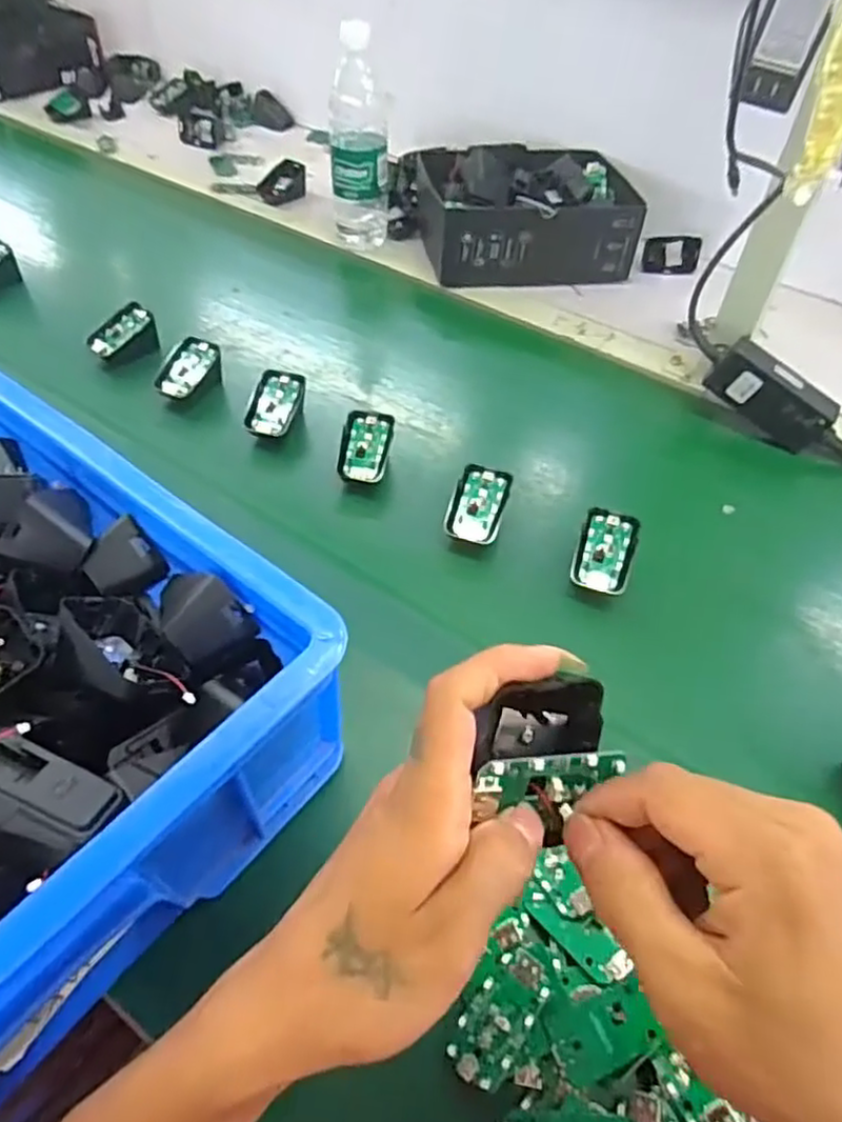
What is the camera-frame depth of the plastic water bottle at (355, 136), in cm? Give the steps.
Edge pixels: (358, 19), (358, 250)
Real size across the view ~ 27.0 cm
Size in the image = 250 - 19 = 231 px
Focal length ~ 700 px
Distance = focal length * real size / size in the image = 700 * 27.0 / 231 = 81.8 cm
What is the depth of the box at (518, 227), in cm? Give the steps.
Edge pixels: (418, 213), (647, 213)
Real size across the view ~ 28.4 cm
Size in the image = 647 - 418 = 229 px
Distance = focal length * real size / size in the image = 700 * 28.4 / 229 = 86.8 cm
